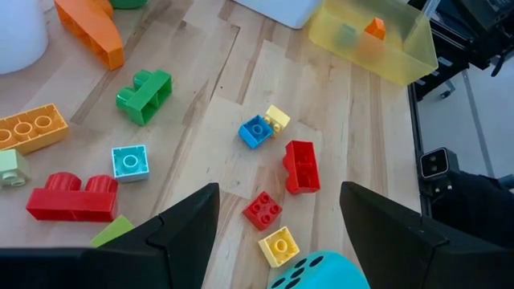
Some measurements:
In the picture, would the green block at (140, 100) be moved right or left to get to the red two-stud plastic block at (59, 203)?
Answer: left
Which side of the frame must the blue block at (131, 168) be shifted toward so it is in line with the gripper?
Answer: right
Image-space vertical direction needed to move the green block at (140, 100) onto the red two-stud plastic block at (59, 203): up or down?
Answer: down
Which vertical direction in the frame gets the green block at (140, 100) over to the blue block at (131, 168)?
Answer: down
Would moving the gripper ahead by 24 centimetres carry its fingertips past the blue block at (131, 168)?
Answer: yes
